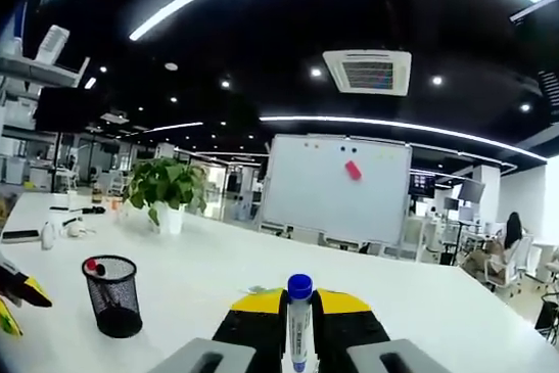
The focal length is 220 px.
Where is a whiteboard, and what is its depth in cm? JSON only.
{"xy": [312, 192], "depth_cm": 134.9}
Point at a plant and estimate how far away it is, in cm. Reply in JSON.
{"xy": [167, 180], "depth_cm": 66.6}
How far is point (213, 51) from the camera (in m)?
2.322
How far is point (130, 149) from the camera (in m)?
4.293
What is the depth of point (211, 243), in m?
0.774
